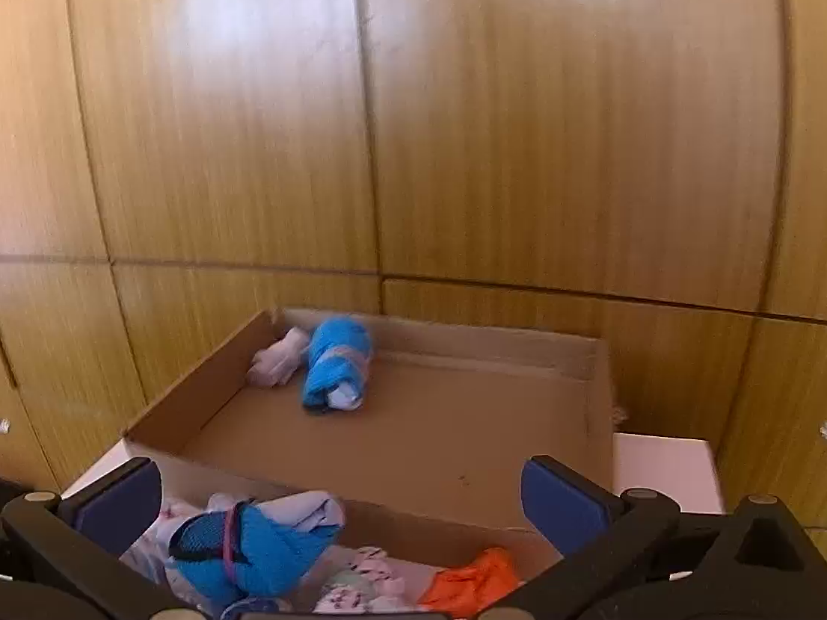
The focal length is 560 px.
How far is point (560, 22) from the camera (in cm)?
32.0
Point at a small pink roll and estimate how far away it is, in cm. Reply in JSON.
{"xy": [275, 358], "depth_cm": 47.1}
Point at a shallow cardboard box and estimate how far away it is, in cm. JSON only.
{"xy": [419, 421], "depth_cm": 41.4}
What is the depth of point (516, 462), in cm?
36.6
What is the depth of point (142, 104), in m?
0.45
